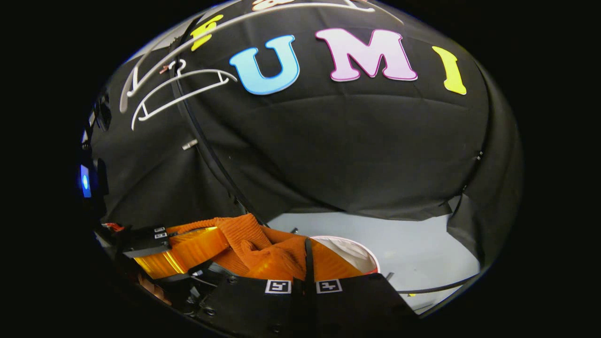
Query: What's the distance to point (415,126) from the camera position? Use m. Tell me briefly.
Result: Somewhere near 0.492 meters.
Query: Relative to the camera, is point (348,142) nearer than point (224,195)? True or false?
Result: True.
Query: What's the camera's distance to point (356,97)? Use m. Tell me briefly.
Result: Its depth is about 0.499 meters.
